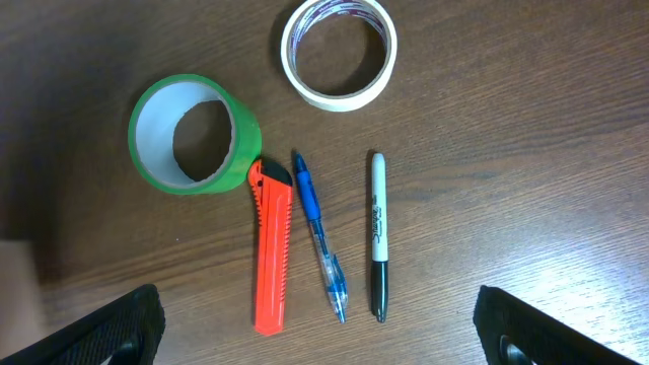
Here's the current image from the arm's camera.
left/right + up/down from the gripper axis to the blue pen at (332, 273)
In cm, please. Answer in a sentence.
The sideways and vertical offset from the gripper's axis to the blue pen at (332, 273) is 0.8 cm to the right and 11.0 cm down.
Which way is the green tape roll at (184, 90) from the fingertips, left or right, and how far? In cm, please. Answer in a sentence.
To be in line with the green tape roll at (184, 90), the fingertips should slide 11.0 cm to the left.
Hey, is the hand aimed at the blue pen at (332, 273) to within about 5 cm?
Nope
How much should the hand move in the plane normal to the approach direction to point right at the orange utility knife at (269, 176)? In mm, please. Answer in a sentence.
To line the gripper up with the orange utility knife at (269, 176) in its own frame, it should move 44 mm to the left and 38 mm down.
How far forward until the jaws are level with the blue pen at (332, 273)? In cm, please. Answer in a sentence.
Only counting the approach direction, the blue pen at (332, 273) is forward of the fingertip plane by 14.4 cm.
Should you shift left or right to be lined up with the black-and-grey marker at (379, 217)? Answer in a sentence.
To line up with the black-and-grey marker at (379, 217), the gripper must shift right.
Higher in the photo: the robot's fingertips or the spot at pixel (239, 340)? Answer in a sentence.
The robot's fingertips are higher in the photo.
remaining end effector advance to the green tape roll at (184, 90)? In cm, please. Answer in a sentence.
Looking down the gripper's axis, the fingertips are behind the green tape roll at (184, 90) by 19.3 cm.
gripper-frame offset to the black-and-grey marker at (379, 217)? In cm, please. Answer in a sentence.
In the gripper frame, the offset from the fingertips to the black-and-grey marker at (379, 217) is 4.6 cm to the right, 6.5 cm down and 15.7 cm forward.
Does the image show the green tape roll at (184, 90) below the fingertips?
Nope.
